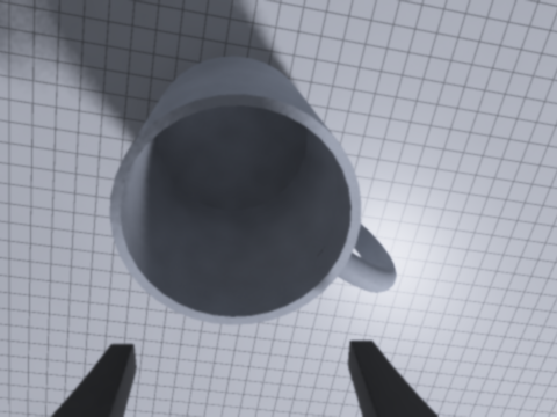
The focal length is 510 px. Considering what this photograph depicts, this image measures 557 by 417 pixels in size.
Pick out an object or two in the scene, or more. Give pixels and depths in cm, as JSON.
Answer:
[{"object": "mug", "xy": [240, 199], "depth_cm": 23.9}]

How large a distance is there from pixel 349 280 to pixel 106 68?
0.443 feet

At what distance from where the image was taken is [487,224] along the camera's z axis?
262 millimetres

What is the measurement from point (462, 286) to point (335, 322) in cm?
6.9

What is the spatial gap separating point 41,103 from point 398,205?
17.1cm

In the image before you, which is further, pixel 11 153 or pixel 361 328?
pixel 361 328

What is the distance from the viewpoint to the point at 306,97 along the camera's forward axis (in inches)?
8.97

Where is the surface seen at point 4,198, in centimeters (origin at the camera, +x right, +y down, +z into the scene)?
(-12.8, -0.5, 23.2)

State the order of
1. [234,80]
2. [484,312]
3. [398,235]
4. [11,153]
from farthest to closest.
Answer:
[484,312], [398,235], [11,153], [234,80]

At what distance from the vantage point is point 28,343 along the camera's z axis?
263mm

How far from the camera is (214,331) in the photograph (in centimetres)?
27.1

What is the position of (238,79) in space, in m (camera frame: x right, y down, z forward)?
(-0.012, -0.040, 0.158)

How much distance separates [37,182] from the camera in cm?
23.1

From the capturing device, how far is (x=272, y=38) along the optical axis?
217mm

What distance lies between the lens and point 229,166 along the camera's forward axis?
23.2 centimetres

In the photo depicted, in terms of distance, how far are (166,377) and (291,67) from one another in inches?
7.02

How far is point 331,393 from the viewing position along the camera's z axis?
29.5 centimetres

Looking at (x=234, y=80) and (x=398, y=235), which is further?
(x=398, y=235)
